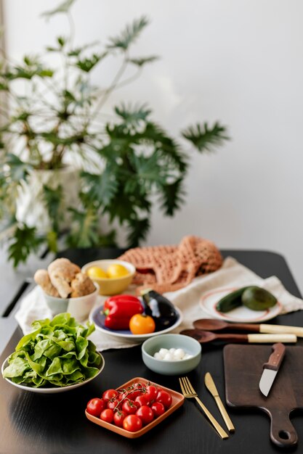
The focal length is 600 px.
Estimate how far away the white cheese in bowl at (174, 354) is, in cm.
123.0
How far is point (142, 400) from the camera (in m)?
1.041
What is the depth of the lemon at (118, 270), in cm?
164.9
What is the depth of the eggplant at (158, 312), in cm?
140.6
